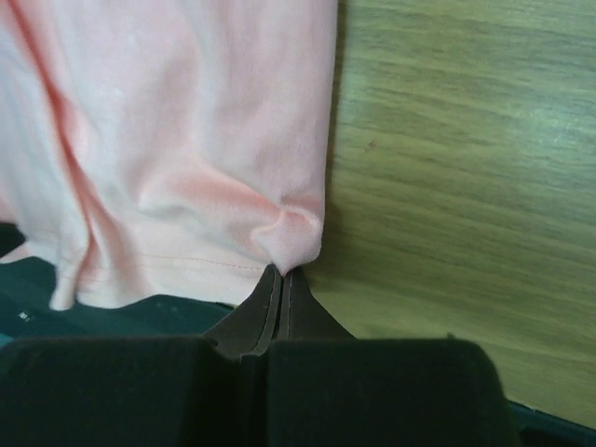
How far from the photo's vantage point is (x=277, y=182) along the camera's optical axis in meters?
0.135

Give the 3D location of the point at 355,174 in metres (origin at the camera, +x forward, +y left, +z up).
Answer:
(0.132, -0.020, 0.018)

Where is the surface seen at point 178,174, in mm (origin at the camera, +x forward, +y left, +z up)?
(148, 50, 21)

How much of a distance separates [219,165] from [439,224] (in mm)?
85

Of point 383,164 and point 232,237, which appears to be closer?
point 383,164

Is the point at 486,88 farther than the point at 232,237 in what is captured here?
No

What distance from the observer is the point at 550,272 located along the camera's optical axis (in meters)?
0.127

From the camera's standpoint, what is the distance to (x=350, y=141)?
12.6cm

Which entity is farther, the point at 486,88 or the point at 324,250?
the point at 324,250

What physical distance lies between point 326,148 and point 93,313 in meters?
0.209

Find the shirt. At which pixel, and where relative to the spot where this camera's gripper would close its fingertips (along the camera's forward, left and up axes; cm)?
(177, 140), offset (-0.5, 4.3, 5.3)

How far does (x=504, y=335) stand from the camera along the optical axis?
0.482ft

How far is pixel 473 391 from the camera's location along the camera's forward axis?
31 millimetres

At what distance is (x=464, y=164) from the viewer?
11.7 cm

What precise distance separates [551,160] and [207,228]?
12.6cm

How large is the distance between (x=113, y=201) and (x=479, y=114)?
0.153 meters

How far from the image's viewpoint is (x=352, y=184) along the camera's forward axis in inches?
5.28

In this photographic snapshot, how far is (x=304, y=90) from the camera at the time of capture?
11.8cm
